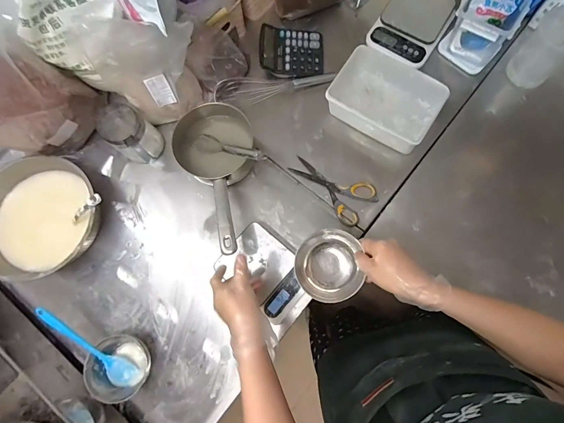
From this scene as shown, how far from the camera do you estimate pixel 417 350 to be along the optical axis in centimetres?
59.9

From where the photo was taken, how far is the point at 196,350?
0.648m

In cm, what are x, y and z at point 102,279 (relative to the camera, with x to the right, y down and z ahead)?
(-36.5, 14.0, 70.6)

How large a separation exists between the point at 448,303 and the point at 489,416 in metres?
0.140

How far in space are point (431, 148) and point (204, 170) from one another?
481mm

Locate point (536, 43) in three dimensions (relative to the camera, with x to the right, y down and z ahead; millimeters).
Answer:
(507, -336, 591)

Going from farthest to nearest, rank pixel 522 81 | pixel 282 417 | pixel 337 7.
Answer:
pixel 337 7
pixel 522 81
pixel 282 417

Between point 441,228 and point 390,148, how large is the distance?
20.3 centimetres

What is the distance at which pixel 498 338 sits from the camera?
38.4 centimetres

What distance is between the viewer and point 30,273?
0.662m

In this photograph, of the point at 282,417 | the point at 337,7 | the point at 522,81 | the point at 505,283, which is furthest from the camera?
the point at 337,7

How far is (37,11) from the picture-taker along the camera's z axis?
1.870ft

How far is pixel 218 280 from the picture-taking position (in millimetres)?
535

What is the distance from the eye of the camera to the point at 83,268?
0.711 metres

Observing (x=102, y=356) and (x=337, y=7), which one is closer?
(x=102, y=356)

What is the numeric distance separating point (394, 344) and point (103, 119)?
73.5cm

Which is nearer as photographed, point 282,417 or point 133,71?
point 282,417

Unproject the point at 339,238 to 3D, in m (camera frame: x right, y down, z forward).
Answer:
(0.097, 0.045, 0.529)

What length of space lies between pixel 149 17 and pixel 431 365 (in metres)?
0.705

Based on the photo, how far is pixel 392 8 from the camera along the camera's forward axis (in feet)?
2.324

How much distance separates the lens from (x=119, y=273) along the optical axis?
70.5 centimetres

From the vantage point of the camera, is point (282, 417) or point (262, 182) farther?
point (262, 182)

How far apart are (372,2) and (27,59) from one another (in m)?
0.729
